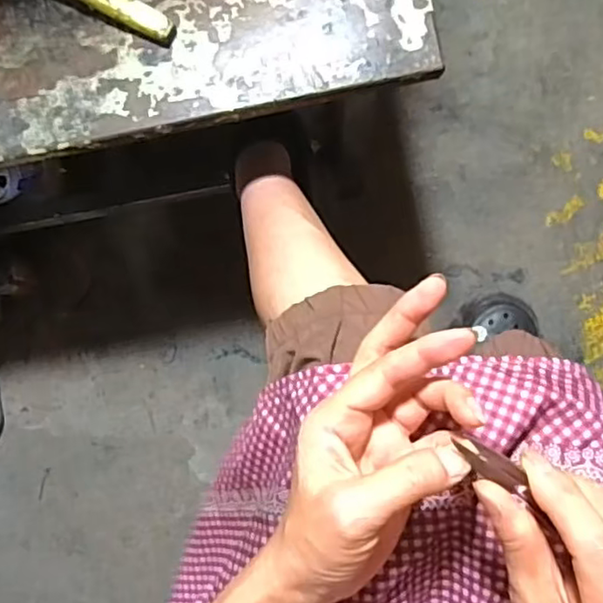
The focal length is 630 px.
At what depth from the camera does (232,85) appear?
44.6 centimetres

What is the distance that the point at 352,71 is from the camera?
0.443m

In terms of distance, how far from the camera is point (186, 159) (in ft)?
2.806

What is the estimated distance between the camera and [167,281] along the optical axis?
0.818 m

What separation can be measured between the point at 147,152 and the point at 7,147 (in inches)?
15.89

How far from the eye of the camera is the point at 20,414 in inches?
32.18

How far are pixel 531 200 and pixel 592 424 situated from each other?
545mm

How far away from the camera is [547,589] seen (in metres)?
0.266

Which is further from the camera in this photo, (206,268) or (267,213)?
(206,268)

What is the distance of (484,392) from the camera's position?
12.91 inches

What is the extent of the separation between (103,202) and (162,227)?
0.095 meters

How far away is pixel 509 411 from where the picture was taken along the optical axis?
1.047 feet

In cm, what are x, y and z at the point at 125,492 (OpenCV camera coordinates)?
(-23.2, 25.0, 80.9)

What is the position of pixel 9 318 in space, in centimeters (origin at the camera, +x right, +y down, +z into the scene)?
(-38.9, 2.3, 81.0)

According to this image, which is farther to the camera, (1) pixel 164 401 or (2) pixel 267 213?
(1) pixel 164 401

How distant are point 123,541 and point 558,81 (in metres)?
0.820

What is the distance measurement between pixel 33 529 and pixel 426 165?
2.300 feet

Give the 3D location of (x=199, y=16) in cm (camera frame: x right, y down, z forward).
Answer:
(-7.6, -20.6, 45.1)

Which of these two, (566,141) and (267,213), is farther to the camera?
(566,141)

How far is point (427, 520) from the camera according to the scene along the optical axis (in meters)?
0.316

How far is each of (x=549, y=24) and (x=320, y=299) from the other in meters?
0.666
